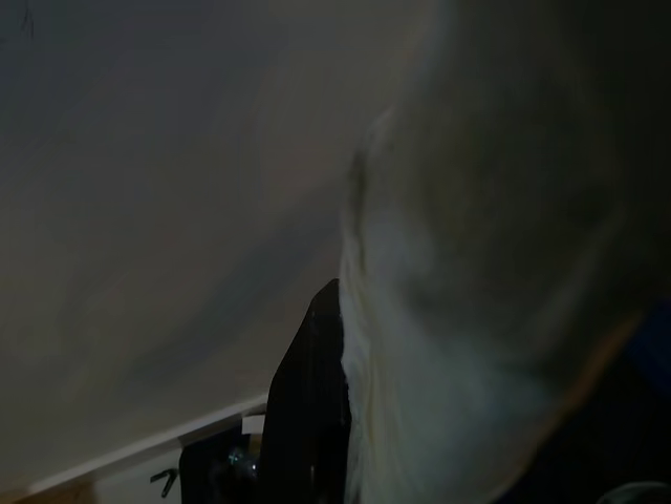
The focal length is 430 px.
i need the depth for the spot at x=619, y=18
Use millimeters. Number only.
125
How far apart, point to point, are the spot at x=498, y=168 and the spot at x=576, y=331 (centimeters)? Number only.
4.9
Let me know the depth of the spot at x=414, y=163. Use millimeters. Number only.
116
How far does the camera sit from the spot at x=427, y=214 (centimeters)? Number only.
10.8
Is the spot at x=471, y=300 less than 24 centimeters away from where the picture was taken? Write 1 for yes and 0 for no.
1
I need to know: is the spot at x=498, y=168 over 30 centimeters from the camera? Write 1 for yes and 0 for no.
0
